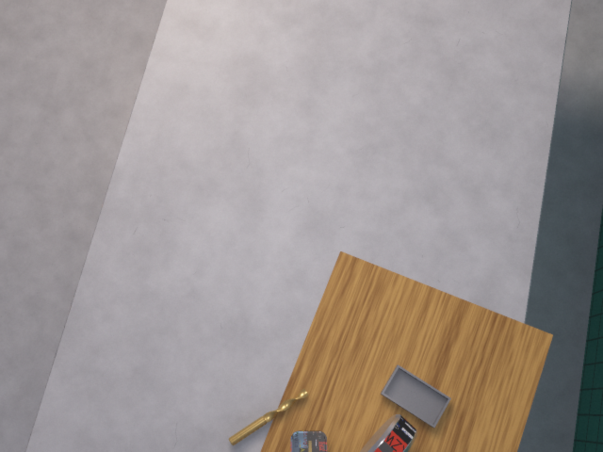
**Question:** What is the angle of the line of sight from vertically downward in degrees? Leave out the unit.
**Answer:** 15

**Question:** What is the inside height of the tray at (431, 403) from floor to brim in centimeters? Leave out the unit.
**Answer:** 1.0

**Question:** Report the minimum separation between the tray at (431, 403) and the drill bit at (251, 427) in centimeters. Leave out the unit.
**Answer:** 9.5

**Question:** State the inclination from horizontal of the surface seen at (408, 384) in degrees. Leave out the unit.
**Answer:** 0

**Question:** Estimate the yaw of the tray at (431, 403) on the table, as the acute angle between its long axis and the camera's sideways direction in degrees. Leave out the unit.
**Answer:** 32

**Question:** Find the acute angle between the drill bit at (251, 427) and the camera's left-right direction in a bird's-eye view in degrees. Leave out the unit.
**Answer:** 33

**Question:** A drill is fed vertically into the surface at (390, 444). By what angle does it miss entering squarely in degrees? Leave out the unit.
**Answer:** 6

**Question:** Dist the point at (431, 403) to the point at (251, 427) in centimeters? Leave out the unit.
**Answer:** 24.0

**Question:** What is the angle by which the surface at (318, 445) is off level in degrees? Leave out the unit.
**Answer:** 0

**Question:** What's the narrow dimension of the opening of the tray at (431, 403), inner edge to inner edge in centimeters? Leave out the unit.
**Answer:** 3.9

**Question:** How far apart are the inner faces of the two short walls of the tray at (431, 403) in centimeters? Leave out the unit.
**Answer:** 7.6

